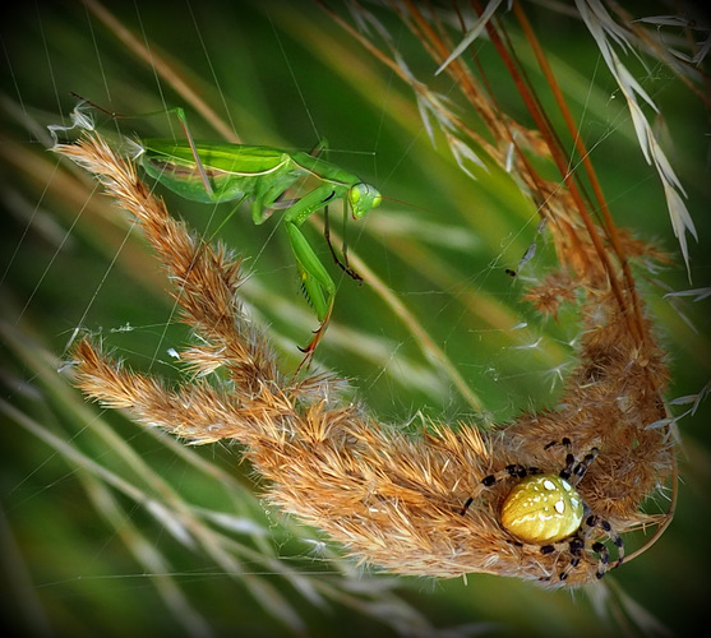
**Question:** In the real world, how long is the green praying mantis?
**Answer:** 5.4 centimeters.

**Question:** Estimate the distance between the camera and the small spider.
**Answer:** 17.4 centimeters.

**Question:** Measure the green praying mantis at pixel column 266, row 198 to the small spider at pixel column 554, row 511, straight line.
**Answer:** 6.9 centimeters.

**Question:** For a 0.85 centimeters opening, is the small spider narrow enough? Write 1 for yes and 0 for no.
**Answer:** 0

